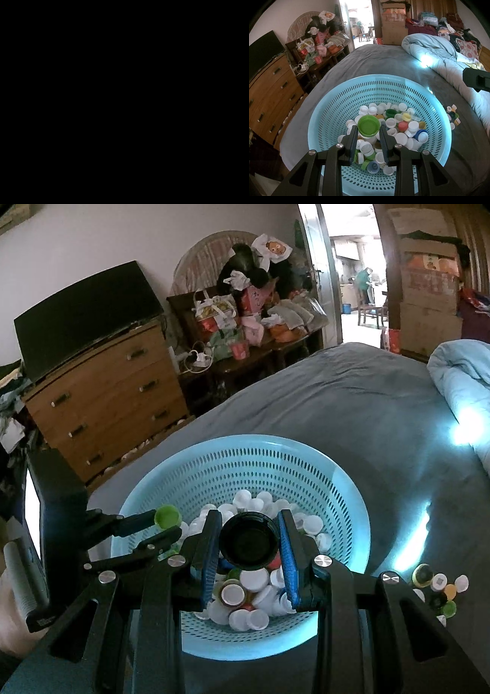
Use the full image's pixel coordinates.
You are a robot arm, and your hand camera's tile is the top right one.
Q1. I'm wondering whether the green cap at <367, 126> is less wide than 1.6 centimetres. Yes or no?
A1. No

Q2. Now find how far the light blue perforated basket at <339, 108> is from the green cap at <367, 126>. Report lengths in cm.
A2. Close to 19.0 centimetres.

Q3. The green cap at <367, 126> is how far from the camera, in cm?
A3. Approximately 11.7 centimetres.

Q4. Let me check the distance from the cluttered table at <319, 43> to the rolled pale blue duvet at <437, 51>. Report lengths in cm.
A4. Roughly 164.1 centimetres in a straight line.

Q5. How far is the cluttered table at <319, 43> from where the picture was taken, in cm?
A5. Estimated at 112.9 centimetres.

